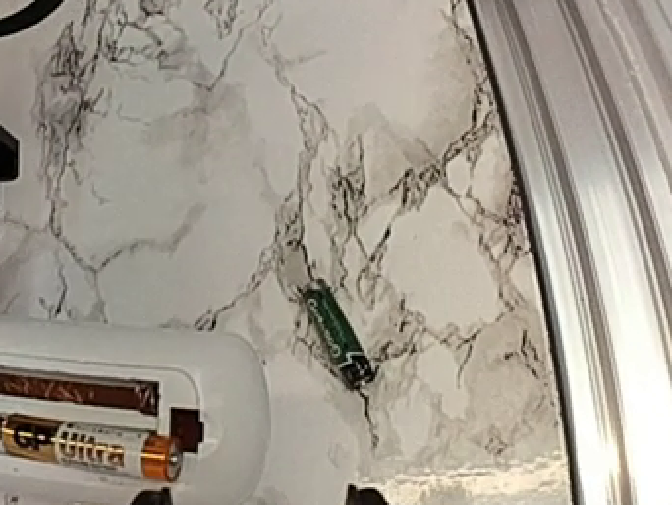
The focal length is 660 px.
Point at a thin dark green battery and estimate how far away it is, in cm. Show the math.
Pixel: (350, 362)
Opposite edges: (309, 285), (363, 383)
Span in pixels = √((363 − 309)² + (383 − 285)²) = 112 px
True span ≈ 4.1 cm
Distance = focal length × true span ÷ span in pixels = 660 × 4.1 ÷ 112 = 24.2 cm
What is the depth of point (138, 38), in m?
0.34
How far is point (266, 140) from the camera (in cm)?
28.8
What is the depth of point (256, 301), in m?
0.25
